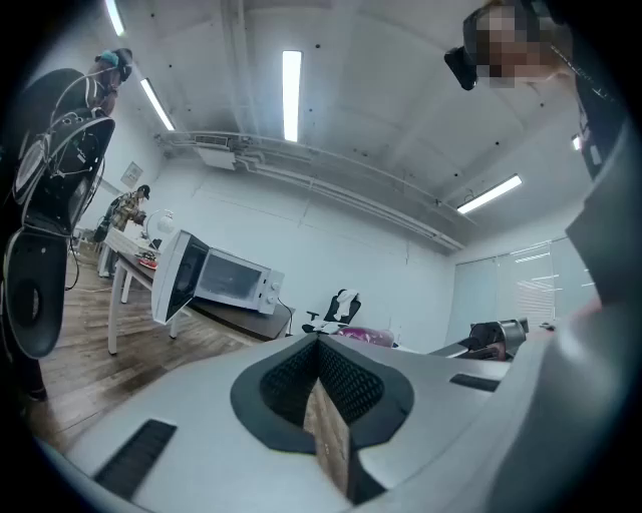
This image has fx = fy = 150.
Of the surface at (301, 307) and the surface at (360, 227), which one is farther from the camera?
the surface at (360, 227)
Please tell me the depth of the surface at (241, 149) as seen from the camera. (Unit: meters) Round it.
~2.5 m
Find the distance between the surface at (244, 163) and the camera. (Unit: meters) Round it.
~2.5 m
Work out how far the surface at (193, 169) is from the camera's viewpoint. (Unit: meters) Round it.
~2.8 m
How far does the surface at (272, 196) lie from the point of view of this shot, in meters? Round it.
~3.0 m
